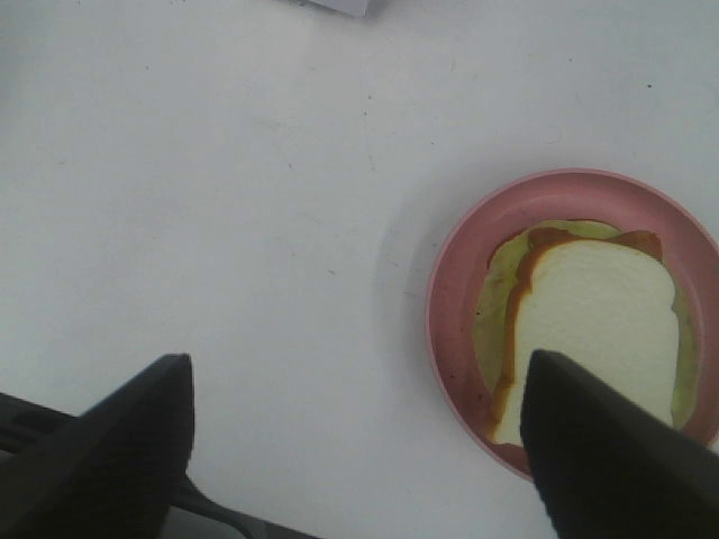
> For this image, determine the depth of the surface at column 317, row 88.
I'd estimate 41.2cm.
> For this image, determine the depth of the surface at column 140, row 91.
I'd estimate 40.4cm.
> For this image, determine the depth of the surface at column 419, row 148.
I'd estimate 40.9cm.
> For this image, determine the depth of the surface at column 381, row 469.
I'd estimate 36.7cm.
